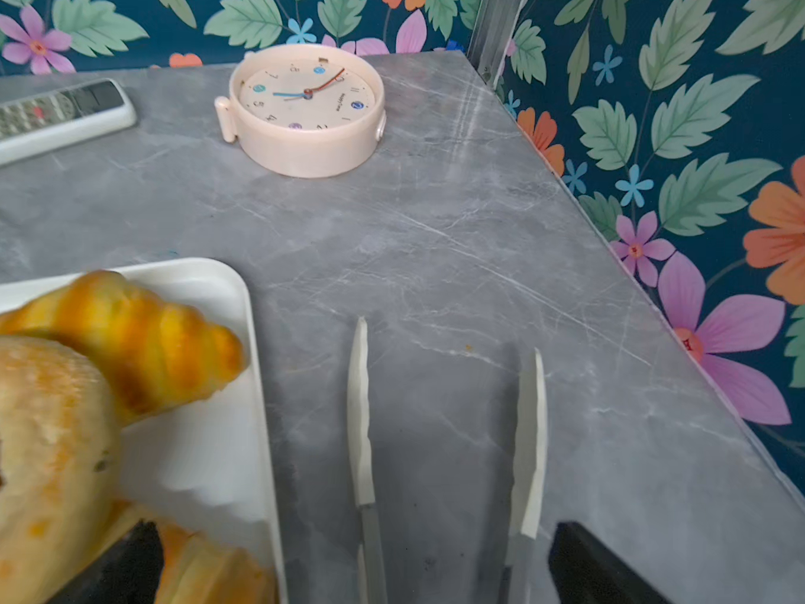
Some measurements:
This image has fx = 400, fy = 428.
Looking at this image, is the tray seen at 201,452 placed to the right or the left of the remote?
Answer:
Right.
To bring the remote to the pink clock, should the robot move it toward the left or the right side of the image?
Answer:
Right.
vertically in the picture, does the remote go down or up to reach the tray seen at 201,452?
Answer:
Down.
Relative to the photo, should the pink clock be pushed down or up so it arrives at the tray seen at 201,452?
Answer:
Down.
